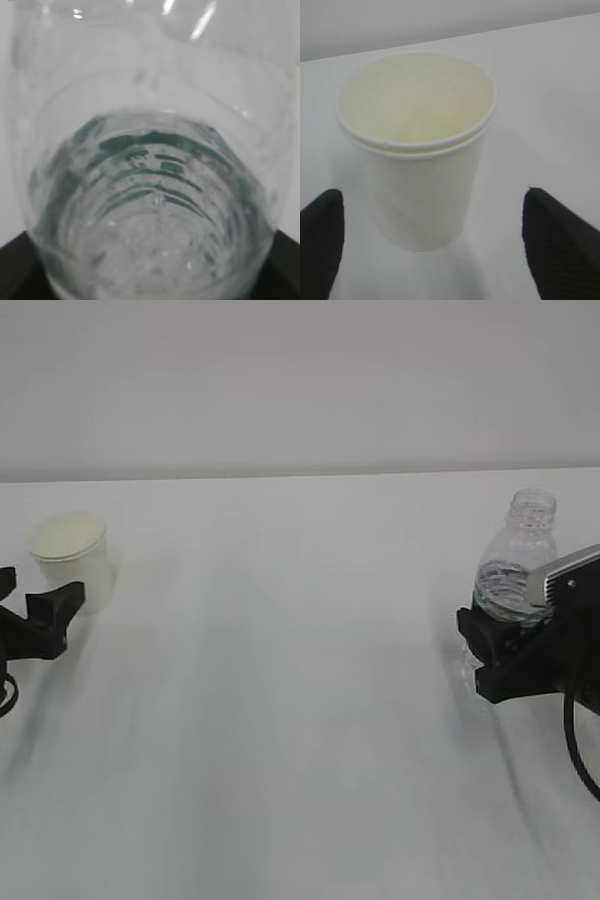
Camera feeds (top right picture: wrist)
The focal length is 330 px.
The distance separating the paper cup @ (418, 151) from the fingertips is 2.7 centimetres.
